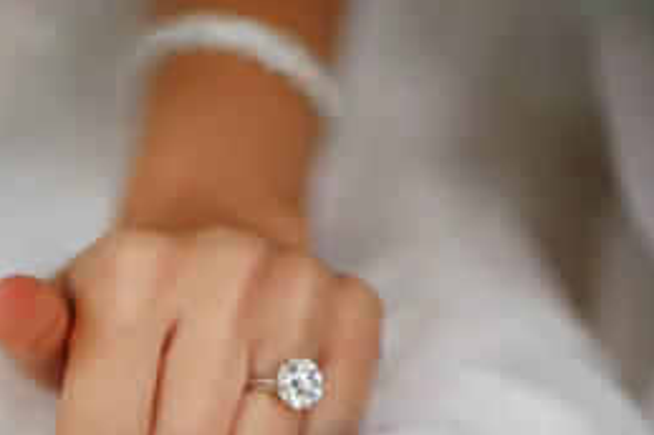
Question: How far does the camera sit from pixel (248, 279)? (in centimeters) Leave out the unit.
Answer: 53.3

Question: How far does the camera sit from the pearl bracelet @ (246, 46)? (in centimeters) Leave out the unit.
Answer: 65.4

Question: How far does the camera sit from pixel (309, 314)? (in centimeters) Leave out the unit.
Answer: 53.3

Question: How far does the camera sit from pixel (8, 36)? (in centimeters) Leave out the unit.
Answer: 70.4

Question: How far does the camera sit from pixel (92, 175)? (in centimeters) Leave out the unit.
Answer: 67.9

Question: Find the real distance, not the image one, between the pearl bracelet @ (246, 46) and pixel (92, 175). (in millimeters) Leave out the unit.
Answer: 66

